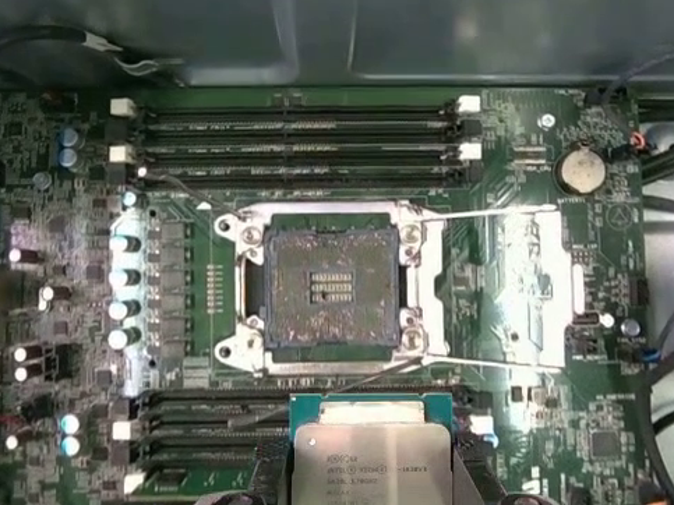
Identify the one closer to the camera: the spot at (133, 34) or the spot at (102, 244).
The spot at (133, 34).
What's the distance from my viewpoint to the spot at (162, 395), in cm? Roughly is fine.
24 cm.
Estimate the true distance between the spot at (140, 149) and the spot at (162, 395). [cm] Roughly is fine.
11 cm.
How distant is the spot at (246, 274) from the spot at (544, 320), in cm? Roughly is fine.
13 cm.
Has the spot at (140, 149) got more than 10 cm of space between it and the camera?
Yep.
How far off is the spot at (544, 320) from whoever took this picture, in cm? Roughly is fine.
25 cm.
